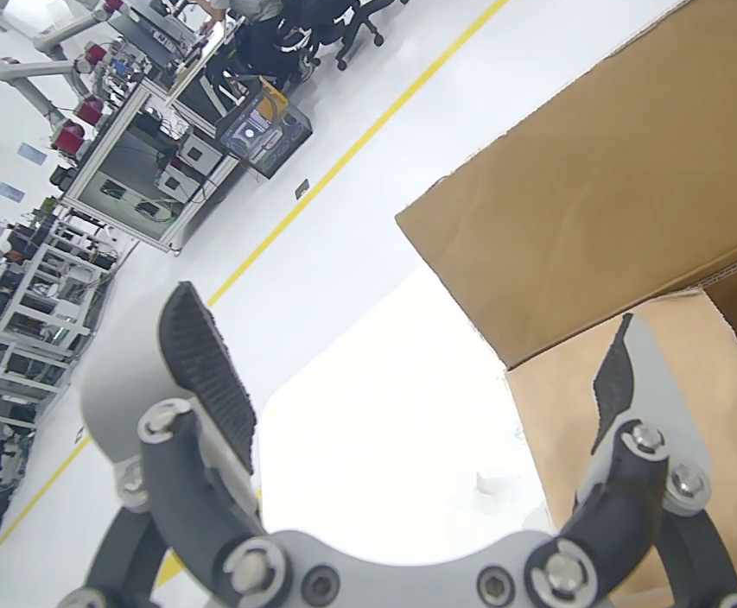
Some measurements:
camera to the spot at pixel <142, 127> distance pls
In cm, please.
320.6cm
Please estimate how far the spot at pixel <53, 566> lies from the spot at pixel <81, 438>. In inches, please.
34.9in
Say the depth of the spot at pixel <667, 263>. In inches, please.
8.2in
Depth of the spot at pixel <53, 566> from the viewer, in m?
2.557m
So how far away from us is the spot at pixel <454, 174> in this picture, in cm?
23.1cm
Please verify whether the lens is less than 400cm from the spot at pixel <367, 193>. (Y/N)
Y
